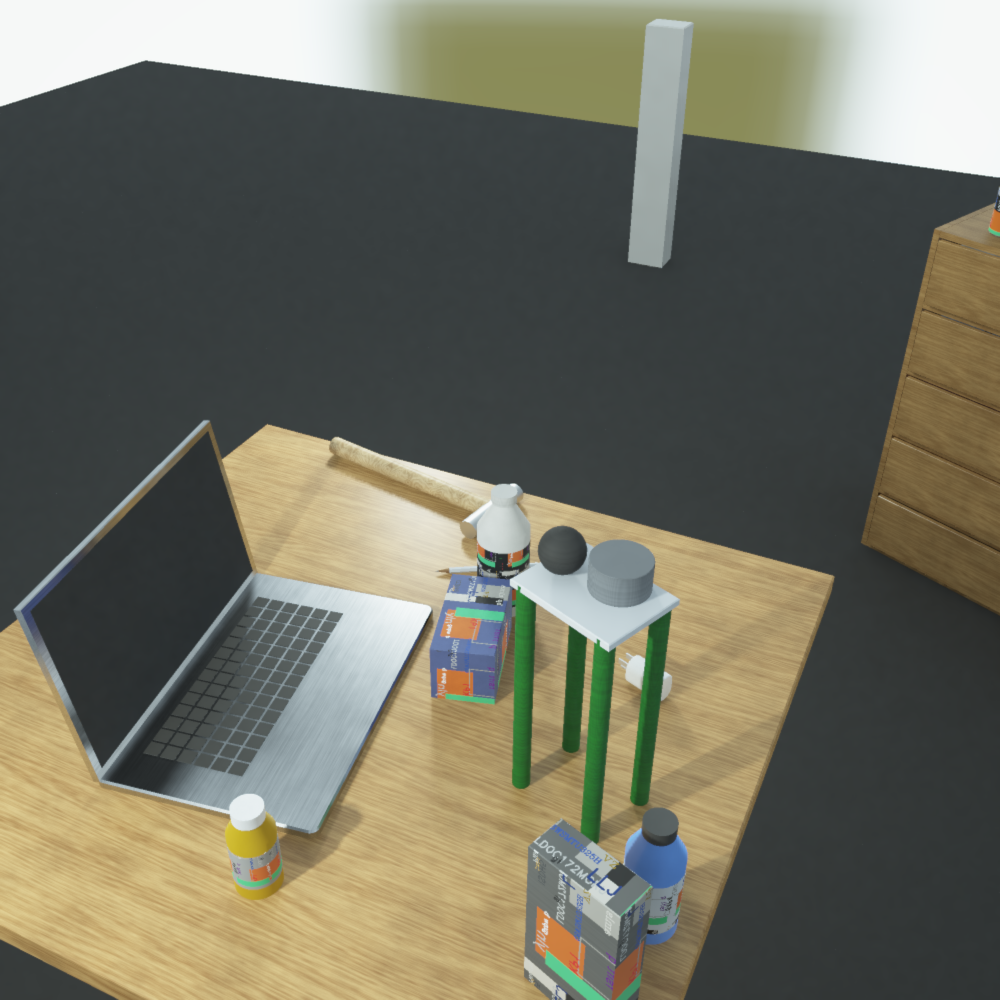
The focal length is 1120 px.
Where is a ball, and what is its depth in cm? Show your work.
Location: (562, 550)
Endpoints: (538, 550), (586, 550)
Size in the image = 586 - 538 = 48 px
True size: about 4.2 cm
Depth = focal length * true size / size in the image = 1120 * 4.2 / 48 = 98.0 cm
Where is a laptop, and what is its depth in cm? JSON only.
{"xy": [212, 655], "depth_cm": 127.1}
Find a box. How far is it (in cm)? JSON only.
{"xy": [583, 919], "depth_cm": 84.7}
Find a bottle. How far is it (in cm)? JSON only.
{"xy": [659, 869], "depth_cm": 93.2}
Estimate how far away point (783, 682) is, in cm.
126.0
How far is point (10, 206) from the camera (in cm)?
456.2
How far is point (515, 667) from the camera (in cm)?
104.3
